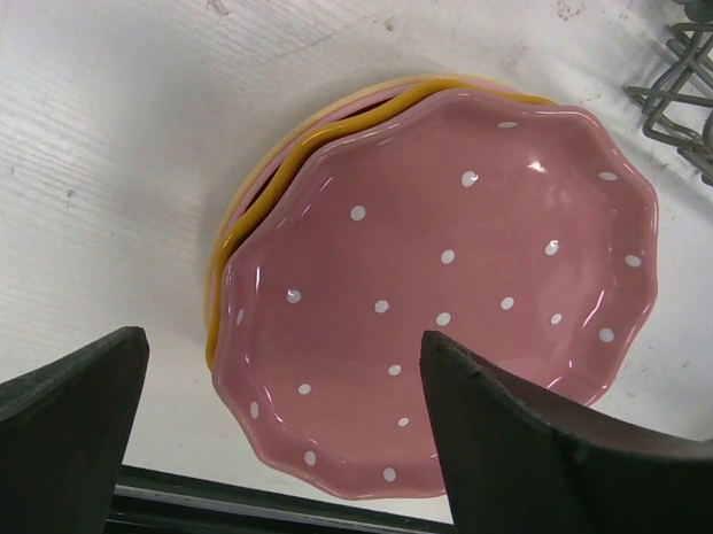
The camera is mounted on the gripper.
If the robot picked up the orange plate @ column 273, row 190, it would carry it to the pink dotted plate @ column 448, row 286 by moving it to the right in the frame.
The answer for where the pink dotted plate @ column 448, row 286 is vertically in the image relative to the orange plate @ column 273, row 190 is down.
